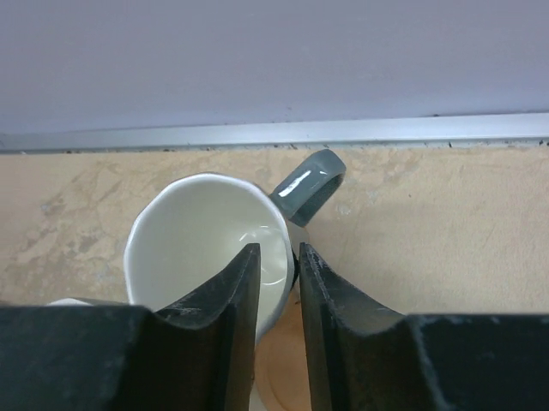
Robot, is the dark grey cup at [206, 248] under 2 centimetres from your finger tips? no
side-to-side offset of the metal rail at [274, 133] from fingertips
I need it in cm. left by 0.5 centimetres
Which way, and how far, should the hand shift sideways to be centered on the orange coaster at [283, 377] (cm)? right by 0.3 centimetres
Would the metal rail at [274, 133] remain out ahead of the end effector after it moves 30 centimetres forward? no
